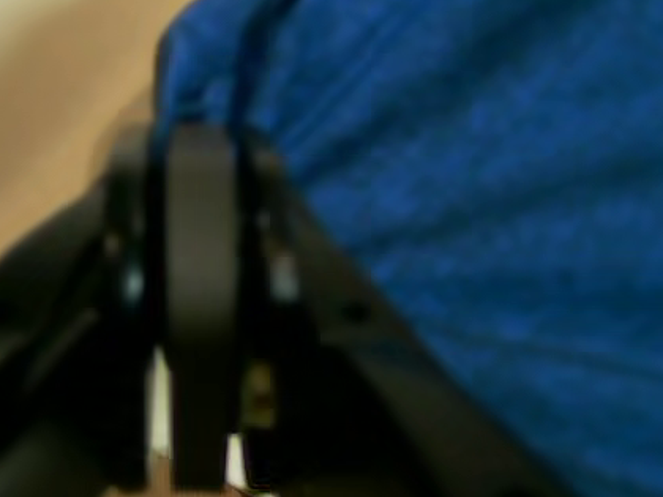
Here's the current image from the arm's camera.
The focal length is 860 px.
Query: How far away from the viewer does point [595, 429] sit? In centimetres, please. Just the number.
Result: 16.4
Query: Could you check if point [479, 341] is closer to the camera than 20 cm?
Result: yes
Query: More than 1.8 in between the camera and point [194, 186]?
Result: yes
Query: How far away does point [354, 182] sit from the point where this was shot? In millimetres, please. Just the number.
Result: 156
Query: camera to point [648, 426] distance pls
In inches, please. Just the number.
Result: 6.5
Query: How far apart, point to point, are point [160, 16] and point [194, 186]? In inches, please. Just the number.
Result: 3.1
